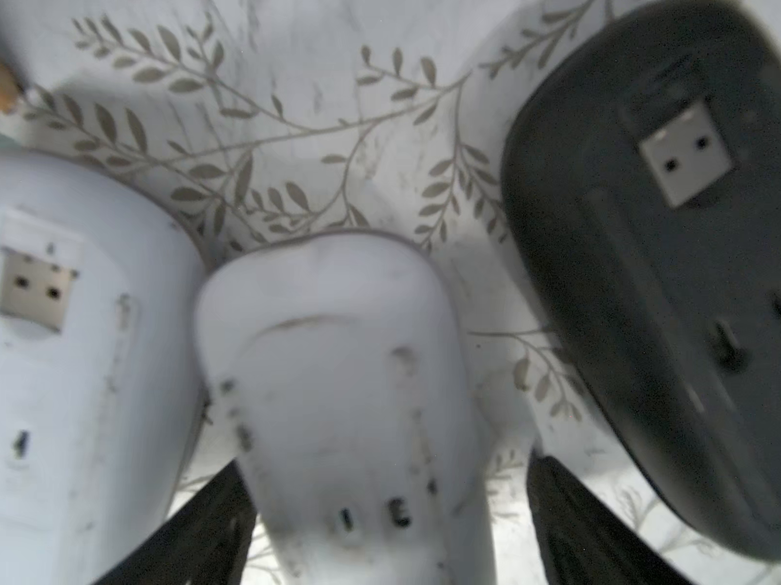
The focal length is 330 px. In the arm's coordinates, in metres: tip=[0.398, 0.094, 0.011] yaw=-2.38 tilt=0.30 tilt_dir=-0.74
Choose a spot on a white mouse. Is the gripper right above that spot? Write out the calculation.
White mouse: pixel (60, 329)
Going straight down, the gripper lands at: (399, 474)
Offset right in the picture ≈ -0.065 m
Offset up in the picture ≈ 0.047 m
Picture right, in the arm's axes = (cos(yaw), sin(yaw)) = (cos(-2.38), sin(-2.38)) = (-0.724, -0.690)
Picture up, in the arm's axes = (-sin(yaw), cos(yaw)) = (0.690, -0.724)
Move = offset right * picture right + offset up * picture up = -0.065 * (-0.724, -0.690) + 0.047 * (0.690, -0.724) = (0.079, 0.011) m
Goal = tip + move = (0.398, 0.094) + (0.079, 0.011) = (0.477, 0.105) m
Length of the move = sqrt(0.079^2 + 0.011^2) = 0.080 m
Lined up (within 0.02 m)? 0.080 >= 0.02, so no
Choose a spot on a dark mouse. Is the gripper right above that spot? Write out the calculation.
Dark mouse: pixel (693, 278)
Going straight down, the gripper lands at: (399, 474)
Offset right in the picture ≈ 0.055 m
Offset up in the picture ≈ 0.057 m
Picture right, in the arm's axes = (cos(yaw), sin(yaw)) = (cos(-2.38), sin(-2.38)) = (-0.724, -0.690)
Picture up, in the arm's axes = (-sin(yaw), cos(yaw)) = (0.690, -0.724)
Move = offset right * picture right + offset up * picture up = 0.055 * (-0.724, -0.690) + 0.057 * (0.690, -0.724) = (0.000, -0.079) m
Goal = tip + move = (0.398, 0.094) + (0.000, -0.079) = (0.398, 0.015) m
Length of the move = sqrt(0.000^2 + (-0.079)^2) = 0.079 m
Lined up (within 0.02 m)? 0.079 >= 0.02, so no
